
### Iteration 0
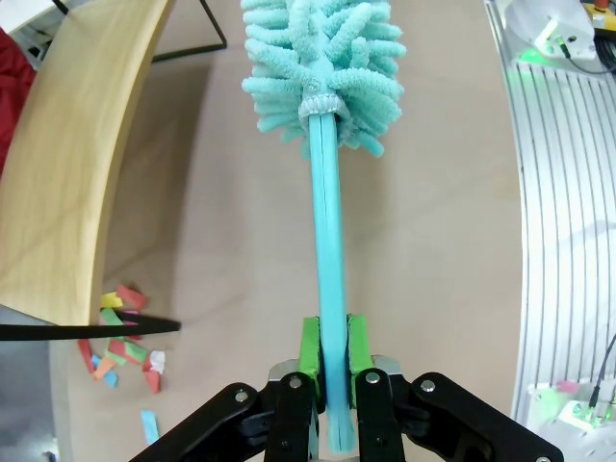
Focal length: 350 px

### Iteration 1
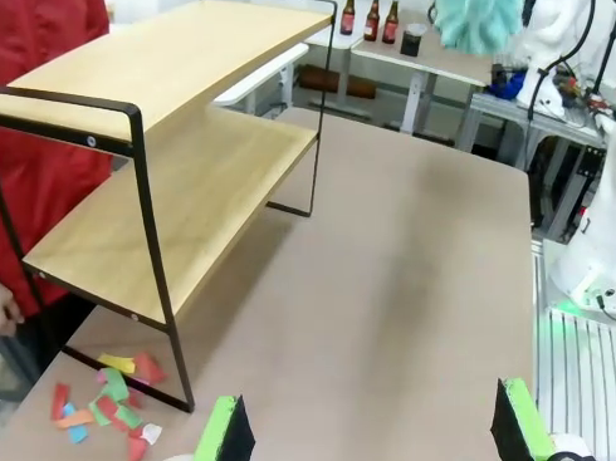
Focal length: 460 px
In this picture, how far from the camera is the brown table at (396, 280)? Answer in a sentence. The depth of the brown table at (396, 280) is 26.5 inches.
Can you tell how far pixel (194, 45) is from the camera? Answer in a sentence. The camera sees pixel (194, 45) at a depth of 16.3 inches.
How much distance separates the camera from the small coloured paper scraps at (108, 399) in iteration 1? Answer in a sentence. The small coloured paper scraps at (108, 399) in iteration 1 sits 18.8 inches from the camera.
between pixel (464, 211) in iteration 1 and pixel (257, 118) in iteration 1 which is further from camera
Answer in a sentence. Between pixel (464, 211) in iteration 1 and pixel (257, 118) in iteration 1, the one lying at greater depth is pixel (464, 211) in iteration 1.
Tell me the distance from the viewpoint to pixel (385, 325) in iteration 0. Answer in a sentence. Seen from the camera, pixel (385, 325) in iteration 0 lies at a depth of 14.1 inches.
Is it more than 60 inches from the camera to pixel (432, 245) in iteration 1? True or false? false
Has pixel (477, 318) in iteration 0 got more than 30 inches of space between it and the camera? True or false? false
